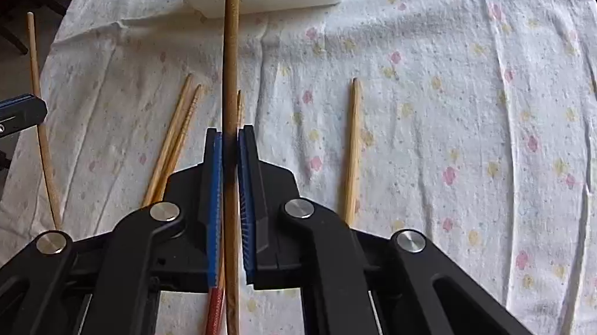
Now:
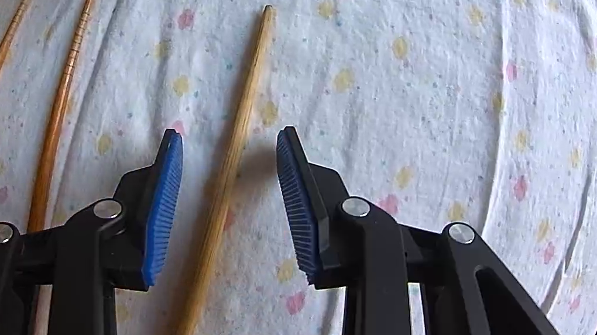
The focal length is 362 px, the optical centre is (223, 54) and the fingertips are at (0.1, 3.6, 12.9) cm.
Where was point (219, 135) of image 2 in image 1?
[342, 158]
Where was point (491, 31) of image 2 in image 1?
[490, 56]
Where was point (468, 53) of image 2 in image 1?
[478, 74]
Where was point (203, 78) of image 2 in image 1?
[325, 128]
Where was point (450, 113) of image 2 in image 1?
[474, 112]
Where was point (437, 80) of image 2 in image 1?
[461, 95]
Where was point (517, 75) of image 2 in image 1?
[512, 76]
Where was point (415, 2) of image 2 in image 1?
[439, 53]
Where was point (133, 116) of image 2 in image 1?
[286, 160]
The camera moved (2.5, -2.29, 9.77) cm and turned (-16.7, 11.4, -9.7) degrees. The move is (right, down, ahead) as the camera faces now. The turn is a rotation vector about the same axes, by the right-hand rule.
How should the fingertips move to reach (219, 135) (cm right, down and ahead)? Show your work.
Match in image 1: (342, 158)
Lens distortion: too large to triangulate
Depth by eye ≈ 13.5 cm
Right of the camera = (x - centre x) × depth / focal length = (219 - 223) × 13.5 / 362 = -0.1 cm
Down from the camera = (y - centre y) × depth / focal length = (135 - 54) × 13.5 / 362 = 3.0 cm
From the fingertips = (right, down, depth) - fingertips = (-0.1, 3.0, 13.5) - (0.1, 3.6, 12.9) = (-0.2, -0.6, 0.6) cm
Between the fingers? maybe
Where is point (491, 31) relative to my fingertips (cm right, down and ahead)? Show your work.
Match in image 1: (490, 56)
Lens distortion: too large to triangulate
Depth by eye ≈ 12.3 cm
Right of the camera ≈ 11.4 cm
Down from the camera ≈ -1.0 cm
From the fingertips = (right, down, depth) - fingertips = (11.4, -1.0, 12.3) - (0.1, 3.6, 12.9) = (11.3, -4.6, -0.6) cm
Between the fingers? no
